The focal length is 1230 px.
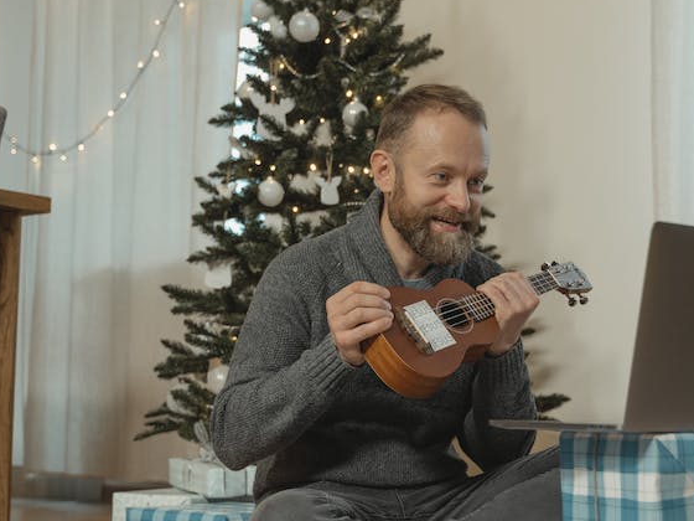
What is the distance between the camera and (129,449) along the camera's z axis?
4.11 metres

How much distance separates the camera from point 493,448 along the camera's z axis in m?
1.94

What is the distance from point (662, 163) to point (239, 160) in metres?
1.05

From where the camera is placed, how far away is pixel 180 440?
3844mm

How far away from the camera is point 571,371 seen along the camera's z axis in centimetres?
315

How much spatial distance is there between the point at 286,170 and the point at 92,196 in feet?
5.12

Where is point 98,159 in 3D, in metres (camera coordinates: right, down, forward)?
(-0.87, -0.35, 4.39)

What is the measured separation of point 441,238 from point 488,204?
1.57 meters

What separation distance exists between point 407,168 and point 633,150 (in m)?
1.38

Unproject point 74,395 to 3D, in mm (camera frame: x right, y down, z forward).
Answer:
(-929, 461, 4285)

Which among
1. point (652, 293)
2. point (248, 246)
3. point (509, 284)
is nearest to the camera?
point (652, 293)

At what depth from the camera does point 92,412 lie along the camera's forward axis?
4.22 metres

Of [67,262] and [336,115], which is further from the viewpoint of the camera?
[67,262]

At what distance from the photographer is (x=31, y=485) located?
4502 mm

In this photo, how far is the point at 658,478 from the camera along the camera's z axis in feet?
4.10

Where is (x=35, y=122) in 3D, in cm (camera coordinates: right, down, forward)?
(-115, -51, 466)

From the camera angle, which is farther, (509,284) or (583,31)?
(583,31)

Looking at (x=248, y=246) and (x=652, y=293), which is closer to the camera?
(x=652, y=293)

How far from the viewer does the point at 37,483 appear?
4473 millimetres

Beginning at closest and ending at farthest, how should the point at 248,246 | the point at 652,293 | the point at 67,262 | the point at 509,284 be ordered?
the point at 652,293 < the point at 509,284 < the point at 248,246 < the point at 67,262

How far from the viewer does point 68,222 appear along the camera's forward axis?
4.46 metres

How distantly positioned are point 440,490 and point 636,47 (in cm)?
163

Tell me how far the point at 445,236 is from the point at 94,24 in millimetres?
2923
